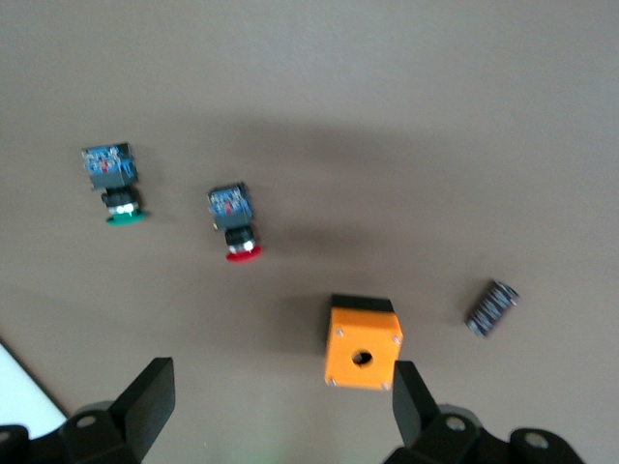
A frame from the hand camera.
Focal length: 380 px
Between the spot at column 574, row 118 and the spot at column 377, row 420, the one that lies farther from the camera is the spot at column 377, row 420.
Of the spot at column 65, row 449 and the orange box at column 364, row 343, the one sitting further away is the orange box at column 364, row 343.
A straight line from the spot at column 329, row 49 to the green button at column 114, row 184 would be 0.237 meters long.
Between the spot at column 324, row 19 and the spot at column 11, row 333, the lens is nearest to the spot at column 324, row 19.
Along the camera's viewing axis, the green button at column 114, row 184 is 0.357 meters out.
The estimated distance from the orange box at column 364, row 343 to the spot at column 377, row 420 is 0.197 meters.
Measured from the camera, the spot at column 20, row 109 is 0.359 meters away.
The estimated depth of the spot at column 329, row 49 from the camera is 0.336 meters.
